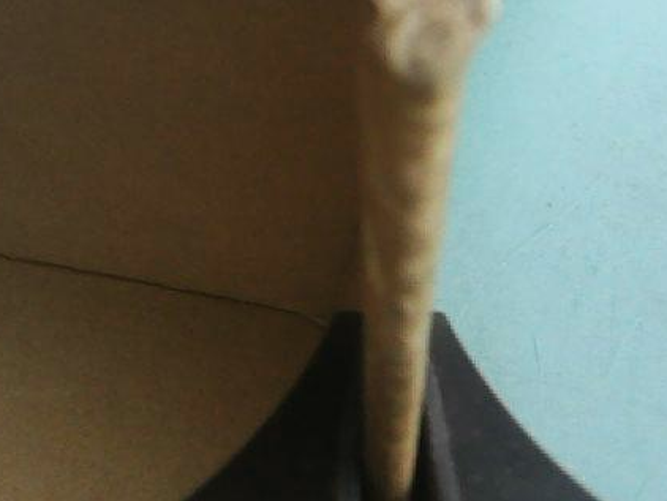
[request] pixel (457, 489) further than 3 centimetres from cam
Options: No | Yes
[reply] Yes
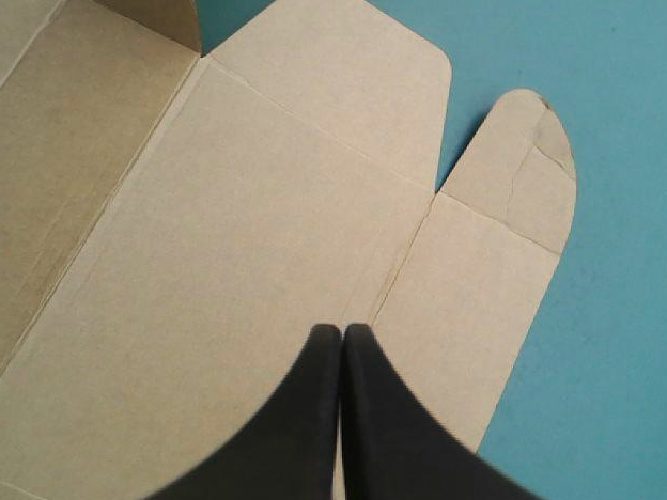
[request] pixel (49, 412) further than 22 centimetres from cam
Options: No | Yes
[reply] Yes
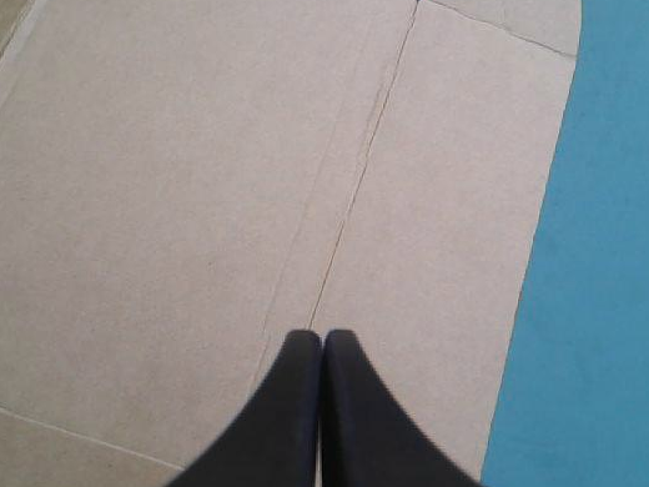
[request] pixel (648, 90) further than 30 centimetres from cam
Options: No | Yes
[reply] Yes
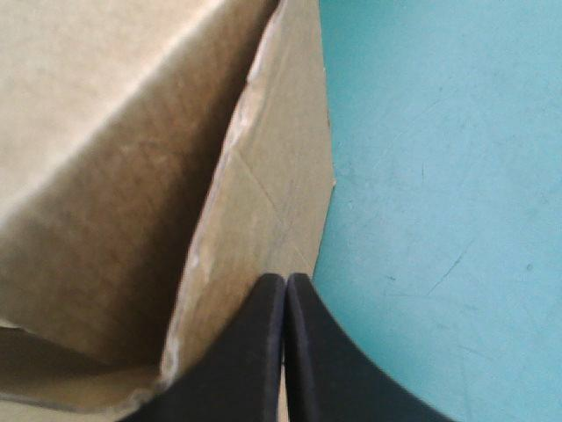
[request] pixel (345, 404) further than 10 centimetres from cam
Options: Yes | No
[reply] No
